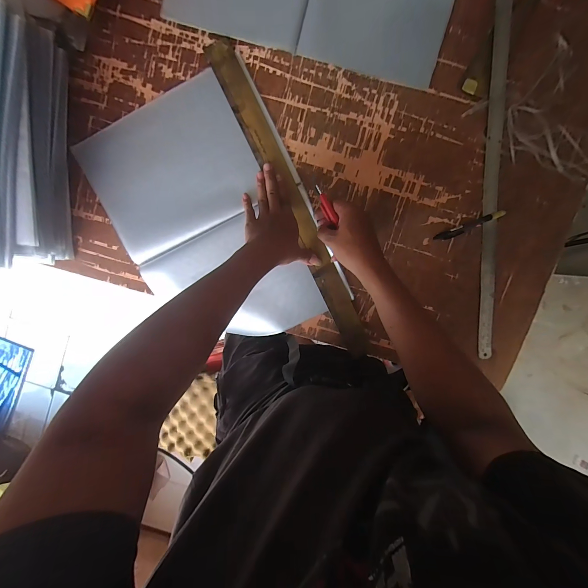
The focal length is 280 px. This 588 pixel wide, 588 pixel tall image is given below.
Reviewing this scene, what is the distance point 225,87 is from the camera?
48.6 cm

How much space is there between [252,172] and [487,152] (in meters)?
0.414

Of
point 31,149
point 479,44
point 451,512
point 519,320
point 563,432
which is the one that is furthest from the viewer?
point 563,432

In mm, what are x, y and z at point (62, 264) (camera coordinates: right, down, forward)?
(-422, -54, 518)

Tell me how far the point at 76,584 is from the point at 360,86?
25.94 inches

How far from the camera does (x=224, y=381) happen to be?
1.868 ft

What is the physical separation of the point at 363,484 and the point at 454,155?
1.753 feet

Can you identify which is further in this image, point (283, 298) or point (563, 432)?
point (563, 432)

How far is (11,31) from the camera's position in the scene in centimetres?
37.0

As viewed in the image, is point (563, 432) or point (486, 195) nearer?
point (486, 195)

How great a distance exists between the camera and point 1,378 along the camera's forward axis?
1502 millimetres

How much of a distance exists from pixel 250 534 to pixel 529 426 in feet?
2.530

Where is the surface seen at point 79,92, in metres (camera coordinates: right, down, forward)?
(-0.373, -0.349, 0.493)

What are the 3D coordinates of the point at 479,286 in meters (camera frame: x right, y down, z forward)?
(0.348, -0.015, 0.533)

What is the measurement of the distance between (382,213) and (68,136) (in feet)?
1.871

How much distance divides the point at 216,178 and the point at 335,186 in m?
0.212

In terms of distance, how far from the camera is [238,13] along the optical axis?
70.1cm

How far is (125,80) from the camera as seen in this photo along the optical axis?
49.1 centimetres

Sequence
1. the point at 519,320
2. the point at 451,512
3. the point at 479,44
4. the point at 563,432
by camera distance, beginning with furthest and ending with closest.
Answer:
the point at 563,432 → the point at 519,320 → the point at 479,44 → the point at 451,512

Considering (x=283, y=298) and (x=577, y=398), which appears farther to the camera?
(x=577, y=398)

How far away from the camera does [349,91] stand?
0.489m

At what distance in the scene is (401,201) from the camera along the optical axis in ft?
1.678

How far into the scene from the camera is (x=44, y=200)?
449 millimetres
